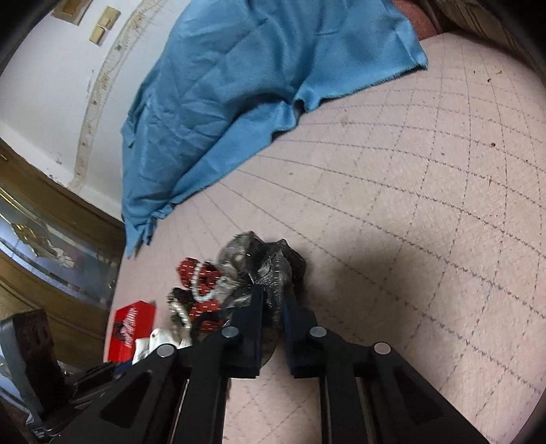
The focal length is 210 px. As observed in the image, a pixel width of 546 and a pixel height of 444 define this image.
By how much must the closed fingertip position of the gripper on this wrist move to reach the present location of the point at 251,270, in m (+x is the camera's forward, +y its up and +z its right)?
(0.007, 0.014, -0.013)

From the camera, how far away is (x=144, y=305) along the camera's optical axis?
0.312m

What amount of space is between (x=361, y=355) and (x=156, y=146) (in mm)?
508

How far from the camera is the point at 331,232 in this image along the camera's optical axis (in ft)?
0.528

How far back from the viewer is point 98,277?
0.936m

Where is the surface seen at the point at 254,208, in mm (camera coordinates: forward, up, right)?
(249, 33, -19)

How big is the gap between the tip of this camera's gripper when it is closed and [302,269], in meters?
0.035

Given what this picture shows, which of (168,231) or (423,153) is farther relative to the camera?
(168,231)

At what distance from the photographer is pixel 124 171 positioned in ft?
2.175

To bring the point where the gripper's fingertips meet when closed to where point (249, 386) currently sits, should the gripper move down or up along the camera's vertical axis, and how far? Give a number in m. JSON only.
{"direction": "down", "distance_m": 0.090}

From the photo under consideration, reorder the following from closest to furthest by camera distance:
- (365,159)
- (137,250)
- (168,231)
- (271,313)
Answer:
(271,313) < (365,159) < (168,231) < (137,250)

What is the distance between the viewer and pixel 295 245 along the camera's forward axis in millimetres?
181

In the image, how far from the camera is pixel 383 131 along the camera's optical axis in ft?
0.526

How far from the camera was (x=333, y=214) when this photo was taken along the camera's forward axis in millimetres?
167

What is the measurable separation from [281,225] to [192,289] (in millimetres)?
117

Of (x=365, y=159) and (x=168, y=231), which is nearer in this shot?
(x=365, y=159)

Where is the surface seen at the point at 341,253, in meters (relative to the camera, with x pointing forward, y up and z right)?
(0.147, -0.013, 0.052)

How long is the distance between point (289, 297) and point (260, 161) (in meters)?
0.237

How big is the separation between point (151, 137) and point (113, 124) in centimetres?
57.2

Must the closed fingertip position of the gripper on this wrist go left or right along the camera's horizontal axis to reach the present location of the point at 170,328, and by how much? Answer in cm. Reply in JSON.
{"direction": "left", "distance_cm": 14.9}

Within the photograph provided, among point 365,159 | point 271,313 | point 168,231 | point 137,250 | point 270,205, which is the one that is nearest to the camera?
point 271,313

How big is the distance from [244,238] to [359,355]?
11.1cm

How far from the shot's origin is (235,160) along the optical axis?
356mm

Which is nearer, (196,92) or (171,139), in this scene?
(196,92)

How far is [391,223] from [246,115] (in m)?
0.325

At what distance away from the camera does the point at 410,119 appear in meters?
0.141

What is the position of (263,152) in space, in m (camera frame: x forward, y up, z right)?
(0.303, 0.127, -0.010)
